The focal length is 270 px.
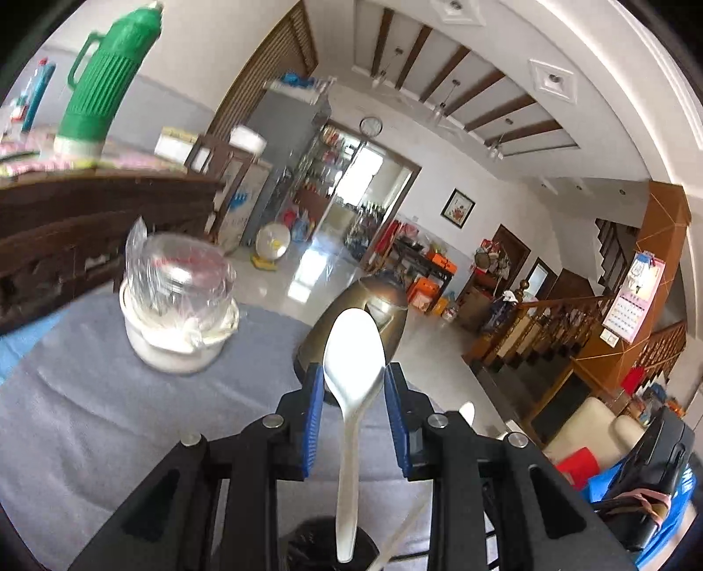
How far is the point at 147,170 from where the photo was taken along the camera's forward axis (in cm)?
37.0

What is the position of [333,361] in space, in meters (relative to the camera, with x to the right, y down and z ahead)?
(-0.008, 0.029, 0.128)

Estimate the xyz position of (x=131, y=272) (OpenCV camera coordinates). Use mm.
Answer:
(-271, -35, 251)

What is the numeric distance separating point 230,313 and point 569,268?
6.357m

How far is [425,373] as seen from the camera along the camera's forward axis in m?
2.239

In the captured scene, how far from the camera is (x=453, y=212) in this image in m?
4.290

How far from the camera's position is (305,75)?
8.680 feet

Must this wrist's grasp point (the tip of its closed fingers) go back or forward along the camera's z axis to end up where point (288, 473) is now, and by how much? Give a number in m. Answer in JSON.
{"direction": "back", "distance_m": 0.065}

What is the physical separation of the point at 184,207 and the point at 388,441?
2.209 feet

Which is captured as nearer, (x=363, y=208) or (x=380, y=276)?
(x=380, y=276)

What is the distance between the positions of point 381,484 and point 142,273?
0.416 m

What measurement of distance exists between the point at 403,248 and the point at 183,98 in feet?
11.627

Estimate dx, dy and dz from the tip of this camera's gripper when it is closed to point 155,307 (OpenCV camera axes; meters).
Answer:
(-0.222, -0.028, 0.120)

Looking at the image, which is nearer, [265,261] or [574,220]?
[265,261]

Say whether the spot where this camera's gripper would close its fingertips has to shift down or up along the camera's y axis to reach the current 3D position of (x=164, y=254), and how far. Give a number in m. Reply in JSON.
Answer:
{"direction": "up", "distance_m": 0.091}

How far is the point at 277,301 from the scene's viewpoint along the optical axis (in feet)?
6.662

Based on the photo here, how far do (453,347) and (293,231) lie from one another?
2785 millimetres

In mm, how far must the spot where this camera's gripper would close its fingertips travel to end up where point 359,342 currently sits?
15

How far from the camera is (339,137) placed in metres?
3.840

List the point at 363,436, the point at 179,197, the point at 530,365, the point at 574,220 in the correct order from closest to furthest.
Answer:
the point at 363,436, the point at 179,197, the point at 530,365, the point at 574,220

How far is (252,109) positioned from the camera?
83.37 inches

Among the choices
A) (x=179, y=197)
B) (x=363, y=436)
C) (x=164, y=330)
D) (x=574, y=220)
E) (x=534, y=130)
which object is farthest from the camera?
(x=574, y=220)

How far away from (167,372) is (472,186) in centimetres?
496.7

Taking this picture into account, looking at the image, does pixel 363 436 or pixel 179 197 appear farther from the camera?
pixel 179 197

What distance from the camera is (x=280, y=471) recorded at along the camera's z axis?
0.214 feet

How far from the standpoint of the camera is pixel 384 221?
4360 millimetres

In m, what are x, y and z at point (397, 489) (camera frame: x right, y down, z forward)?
(0.068, 0.272, 0.317)
